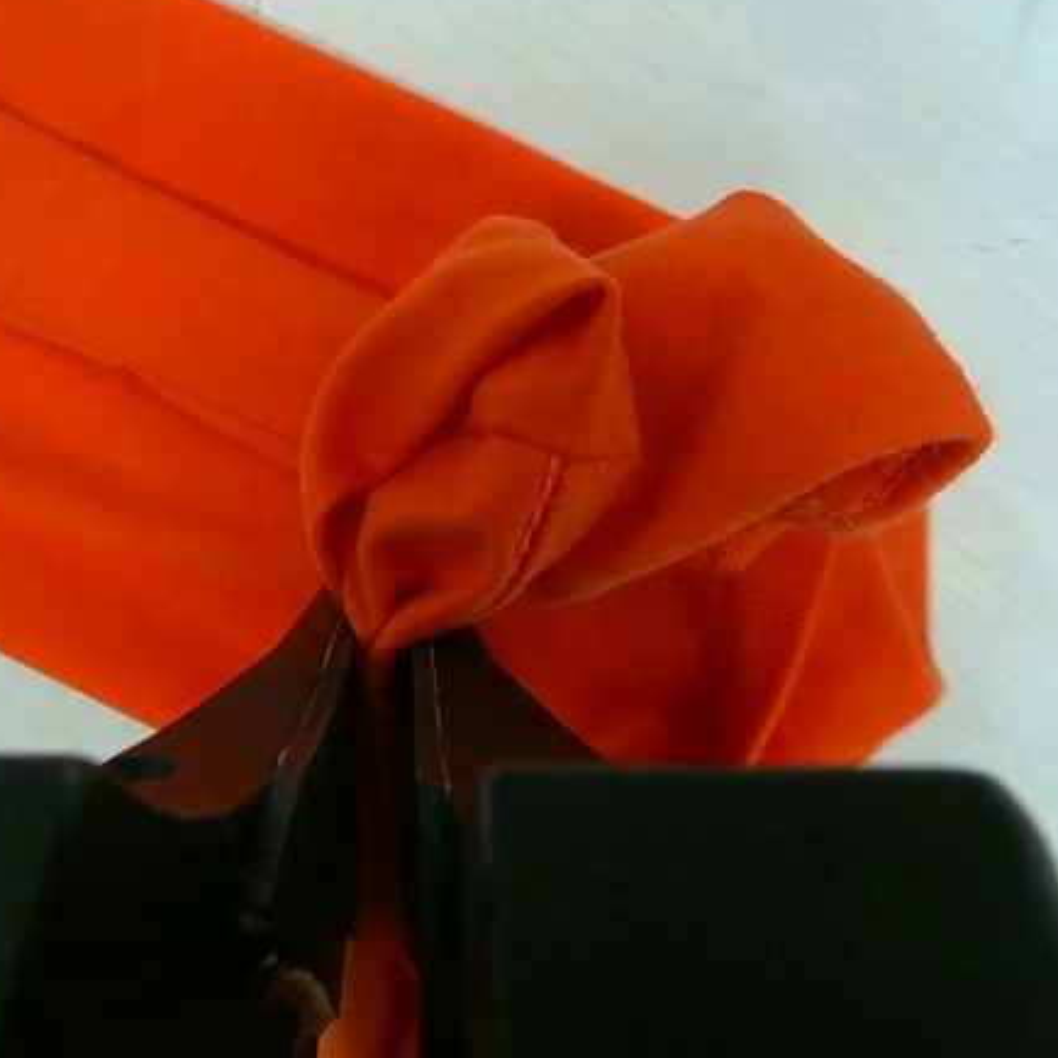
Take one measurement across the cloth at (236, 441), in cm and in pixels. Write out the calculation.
Actual size ≈ 16.4 cm
Endpoints: (132, 713), (377, 79)
Size in pixels = sqrt((377 - 132)^2 + (713 - 79)^2) = 680 px
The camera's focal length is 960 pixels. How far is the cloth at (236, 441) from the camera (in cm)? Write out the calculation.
Distance = focal length * actual size / size in pixels = 960 * 16.4 / 680 = 23.2 cm
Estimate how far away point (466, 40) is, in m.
0.219
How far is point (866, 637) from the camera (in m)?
0.205
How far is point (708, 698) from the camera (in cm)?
20.3
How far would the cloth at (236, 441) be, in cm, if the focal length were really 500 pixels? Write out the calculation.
Distance = focal length * actual size / size in pixels = 500 * 16.4 / 680 = 12.1 cm
